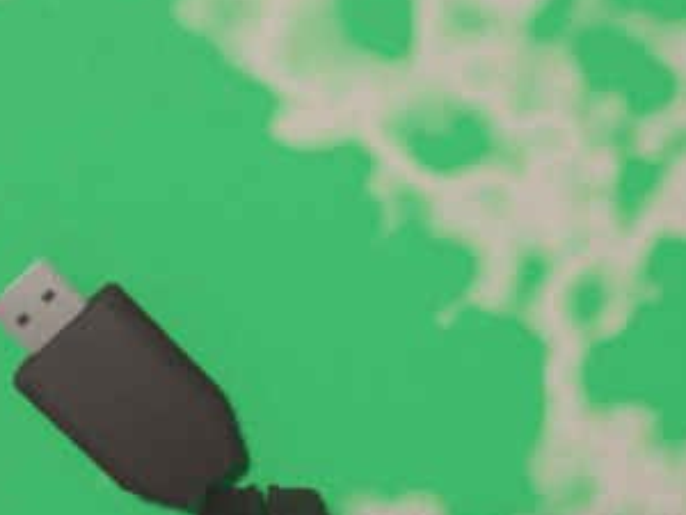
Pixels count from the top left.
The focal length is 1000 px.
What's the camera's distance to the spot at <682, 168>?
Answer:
12.0cm
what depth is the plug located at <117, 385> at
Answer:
10.2cm
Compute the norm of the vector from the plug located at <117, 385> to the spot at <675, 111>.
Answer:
7.0cm
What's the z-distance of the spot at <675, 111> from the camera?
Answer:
11.9cm
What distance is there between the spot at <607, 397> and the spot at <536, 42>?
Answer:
4.3cm
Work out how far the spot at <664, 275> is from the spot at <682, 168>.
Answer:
1.3cm
